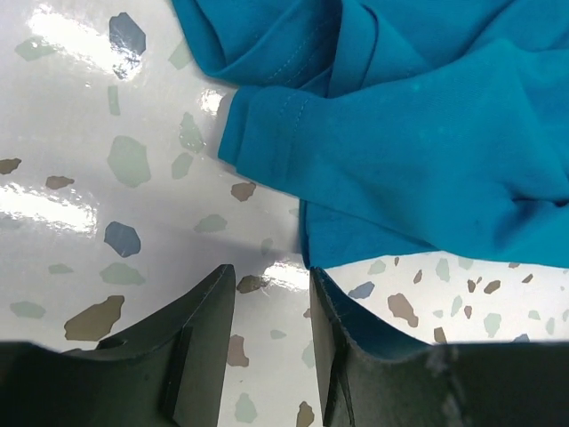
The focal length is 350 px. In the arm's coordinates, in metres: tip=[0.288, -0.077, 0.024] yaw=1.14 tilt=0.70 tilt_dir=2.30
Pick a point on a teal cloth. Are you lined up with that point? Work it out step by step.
Teal cloth: pixel (412, 117)
Spot straight below the gripper: (261, 261)
Offset right in the image ≈ 0.037 m
Offset up in the image ≈ 0.063 m
Image right, in the arm's axes = (cos(yaw), sin(yaw)) = (cos(1.14), sin(1.14)) = (0.418, 0.909)
Image up, in the arm's axes = (-sin(yaw), cos(yaw)) = (-0.909, 0.418)
Move = offset right × image right + offset up × image up = 0.037 × (0.418, 0.909) + 0.063 × (-0.909, 0.418) = (-0.042, 0.060) m
New position = tip + move = (0.288, -0.077) + (-0.042, 0.060) = (0.246, -0.017) m
Distance to move = √((-0.042)² + 0.060²) = 0.073 m
Lined up (within 0.02 m)? 0.073 ≥ 0.02, so no
